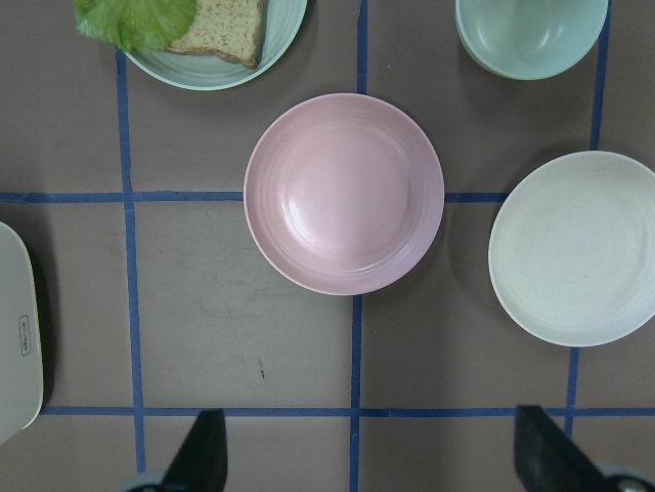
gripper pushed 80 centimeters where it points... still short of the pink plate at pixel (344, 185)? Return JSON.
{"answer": false}
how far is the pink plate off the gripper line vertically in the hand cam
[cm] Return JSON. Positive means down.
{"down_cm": -8.7}
